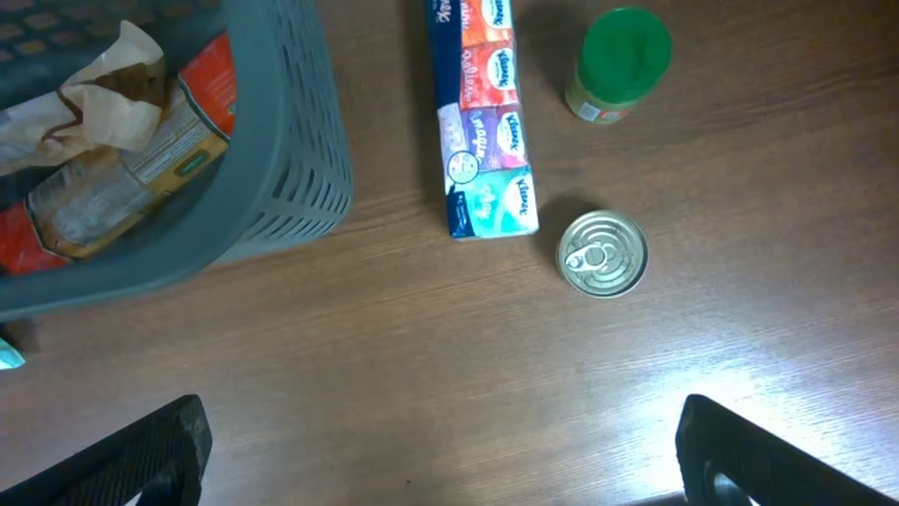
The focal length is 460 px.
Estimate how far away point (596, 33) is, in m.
0.348
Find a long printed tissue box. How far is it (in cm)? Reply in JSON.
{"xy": [488, 177], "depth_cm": 37.8}
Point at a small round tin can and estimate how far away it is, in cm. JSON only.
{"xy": [604, 252], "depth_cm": 39.4}
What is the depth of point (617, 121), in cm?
42.4
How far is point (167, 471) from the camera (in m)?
0.081
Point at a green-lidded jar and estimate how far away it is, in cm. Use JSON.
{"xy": [625, 54], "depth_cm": 34.7}
